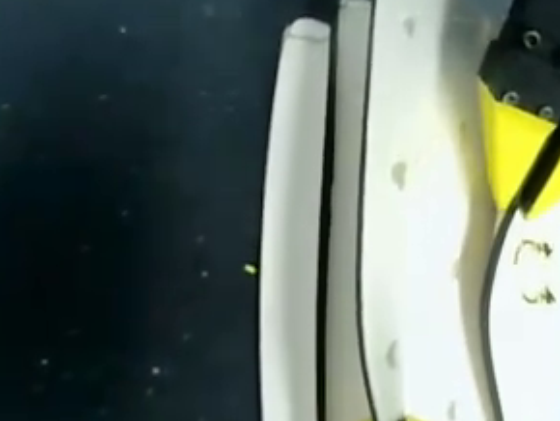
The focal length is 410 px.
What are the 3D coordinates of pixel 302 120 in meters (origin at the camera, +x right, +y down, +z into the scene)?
(0.007, -0.034, 0.155)

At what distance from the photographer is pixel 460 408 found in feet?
0.375

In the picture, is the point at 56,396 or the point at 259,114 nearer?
the point at 56,396

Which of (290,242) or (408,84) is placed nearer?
(408,84)

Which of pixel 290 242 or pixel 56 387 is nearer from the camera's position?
pixel 56 387

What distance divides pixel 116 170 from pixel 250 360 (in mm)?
77

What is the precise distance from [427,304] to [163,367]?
86 millimetres

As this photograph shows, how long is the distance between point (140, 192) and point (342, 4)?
120 millimetres

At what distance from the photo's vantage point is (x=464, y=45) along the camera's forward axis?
5.02 inches

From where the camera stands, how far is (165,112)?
0.443 ft

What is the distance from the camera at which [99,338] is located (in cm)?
11.5

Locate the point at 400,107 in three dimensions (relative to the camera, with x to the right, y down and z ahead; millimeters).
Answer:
(34, -31, 113)

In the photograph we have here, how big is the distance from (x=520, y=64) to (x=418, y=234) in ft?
0.188

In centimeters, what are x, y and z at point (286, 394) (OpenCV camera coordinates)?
(0.0, 6.3, 13.3)

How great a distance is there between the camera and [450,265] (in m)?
0.118

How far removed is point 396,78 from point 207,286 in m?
0.087

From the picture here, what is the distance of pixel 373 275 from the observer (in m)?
0.103

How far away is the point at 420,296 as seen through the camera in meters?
0.110

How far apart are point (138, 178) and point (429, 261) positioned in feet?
0.312

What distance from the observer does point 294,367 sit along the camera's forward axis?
135 millimetres

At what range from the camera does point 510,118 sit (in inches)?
3.97
